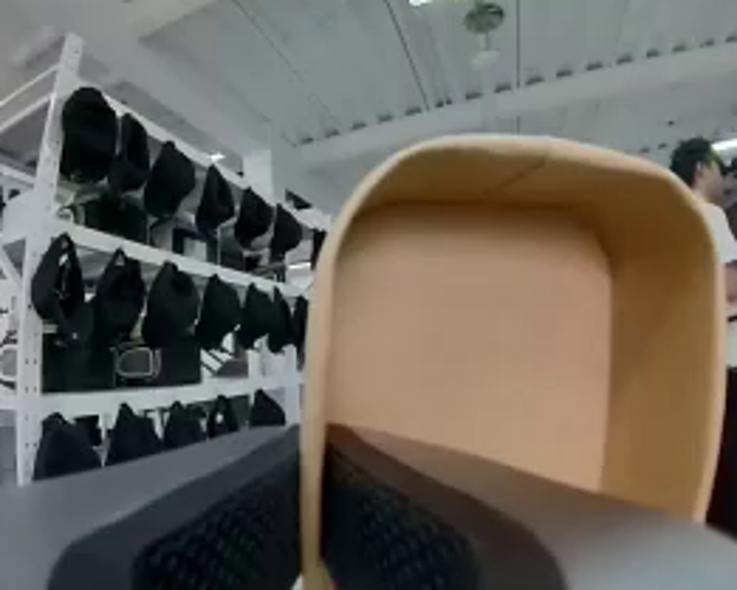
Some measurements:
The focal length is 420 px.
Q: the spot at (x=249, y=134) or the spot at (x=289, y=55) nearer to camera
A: The spot at (x=289, y=55)
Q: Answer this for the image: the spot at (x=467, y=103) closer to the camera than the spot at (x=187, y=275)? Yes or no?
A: No
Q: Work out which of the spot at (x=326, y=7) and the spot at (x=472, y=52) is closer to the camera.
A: The spot at (x=326, y=7)
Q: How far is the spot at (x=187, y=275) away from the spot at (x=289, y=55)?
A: 1.78 m
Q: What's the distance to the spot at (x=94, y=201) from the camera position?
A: 1.13 m
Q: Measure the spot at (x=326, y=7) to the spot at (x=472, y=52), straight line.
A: 1.07 m
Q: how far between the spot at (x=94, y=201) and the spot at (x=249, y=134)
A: 1.87 m
